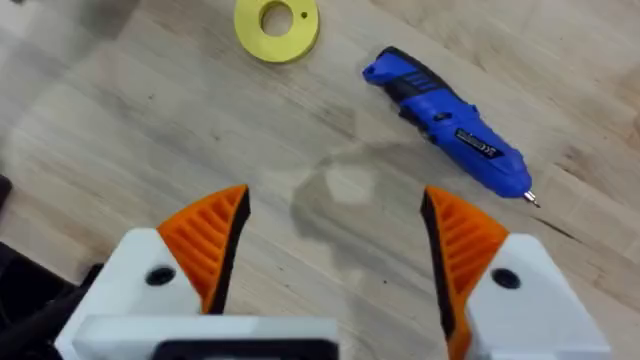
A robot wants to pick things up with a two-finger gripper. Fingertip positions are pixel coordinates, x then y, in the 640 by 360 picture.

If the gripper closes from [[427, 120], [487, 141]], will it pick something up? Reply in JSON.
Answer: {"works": false, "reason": "too_narrow"}

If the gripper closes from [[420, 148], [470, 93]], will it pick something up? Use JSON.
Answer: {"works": true}

